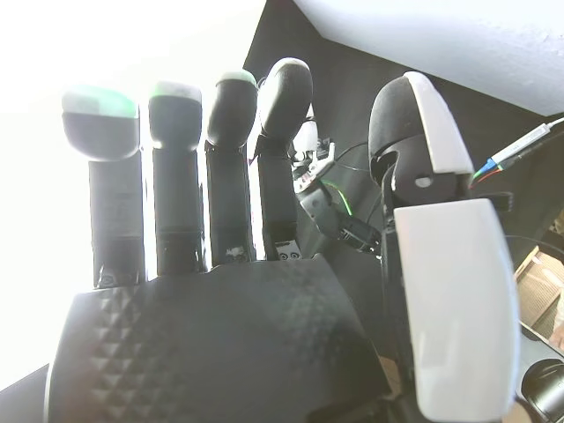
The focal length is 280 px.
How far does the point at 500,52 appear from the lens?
1.363 ft

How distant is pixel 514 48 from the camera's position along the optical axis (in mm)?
383

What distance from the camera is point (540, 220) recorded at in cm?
73.1

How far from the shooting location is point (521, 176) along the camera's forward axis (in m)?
0.72

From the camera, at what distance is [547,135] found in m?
0.40
